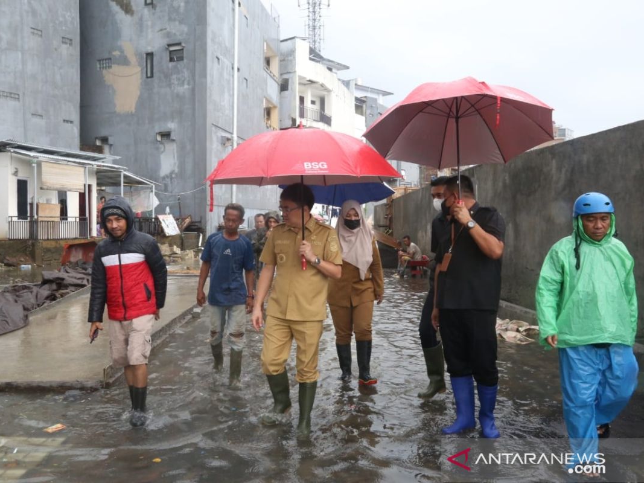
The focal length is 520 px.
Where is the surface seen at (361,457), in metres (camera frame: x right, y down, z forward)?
(0.28, 1.49, 3.56)

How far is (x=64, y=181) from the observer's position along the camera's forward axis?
20327 mm

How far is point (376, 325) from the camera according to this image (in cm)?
830

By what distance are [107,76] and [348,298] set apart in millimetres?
27888

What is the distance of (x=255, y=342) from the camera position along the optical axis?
7.14m

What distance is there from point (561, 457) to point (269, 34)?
125 ft

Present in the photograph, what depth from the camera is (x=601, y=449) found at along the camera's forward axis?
3522 millimetres

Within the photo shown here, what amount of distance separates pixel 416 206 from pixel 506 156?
42.8 ft

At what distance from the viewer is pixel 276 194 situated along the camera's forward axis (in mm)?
40196

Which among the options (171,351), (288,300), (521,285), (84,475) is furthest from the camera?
(521,285)

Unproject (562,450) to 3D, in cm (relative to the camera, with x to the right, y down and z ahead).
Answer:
(170, 147, 362)

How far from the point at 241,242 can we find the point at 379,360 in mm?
2199

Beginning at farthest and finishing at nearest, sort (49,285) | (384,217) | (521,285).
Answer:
(384,217), (49,285), (521,285)

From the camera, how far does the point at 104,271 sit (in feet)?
14.1

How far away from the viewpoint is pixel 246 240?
218 inches

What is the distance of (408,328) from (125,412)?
469 centimetres

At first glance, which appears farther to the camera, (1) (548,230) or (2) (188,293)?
(2) (188,293)

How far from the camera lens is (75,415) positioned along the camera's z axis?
4.38 m

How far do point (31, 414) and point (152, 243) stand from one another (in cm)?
176

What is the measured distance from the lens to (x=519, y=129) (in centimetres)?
435

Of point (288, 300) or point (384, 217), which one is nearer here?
point (288, 300)

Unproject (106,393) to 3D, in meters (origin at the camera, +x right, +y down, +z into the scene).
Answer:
(-2.03, 1.44, 4.92)

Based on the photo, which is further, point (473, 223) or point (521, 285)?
point (521, 285)
